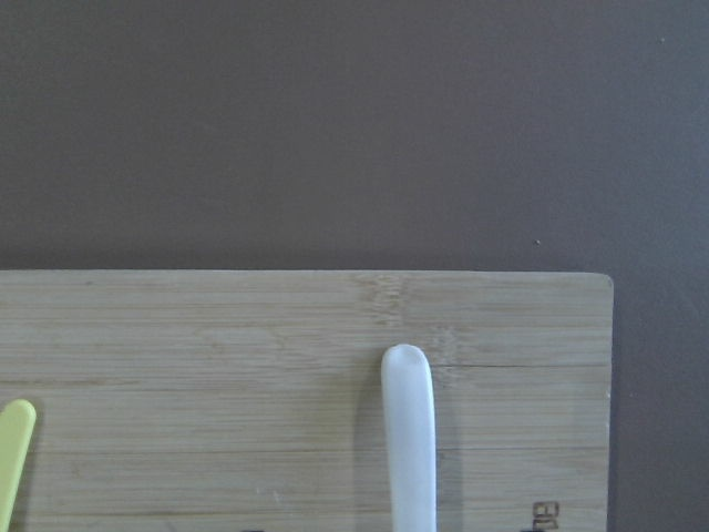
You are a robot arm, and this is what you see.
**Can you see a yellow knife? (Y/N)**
Y

